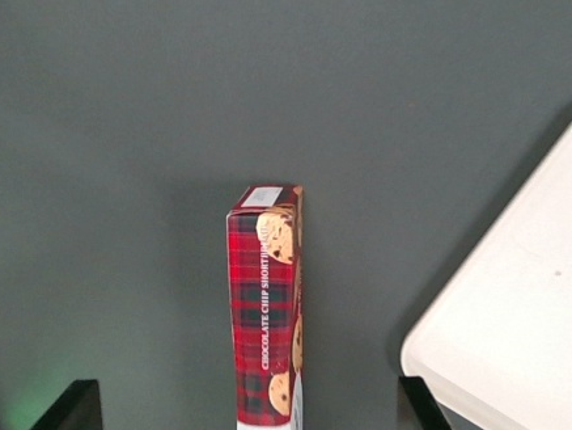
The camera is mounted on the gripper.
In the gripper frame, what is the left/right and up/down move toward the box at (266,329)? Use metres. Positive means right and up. [0.003, -0.039]
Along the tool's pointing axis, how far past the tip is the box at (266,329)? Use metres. 0.138
